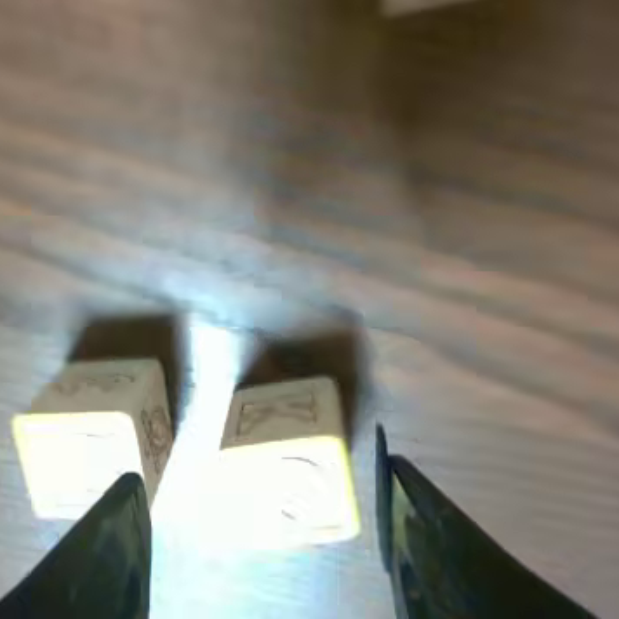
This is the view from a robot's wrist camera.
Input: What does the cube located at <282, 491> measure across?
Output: 0.031 meters
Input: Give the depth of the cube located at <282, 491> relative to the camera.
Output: 0.135 meters
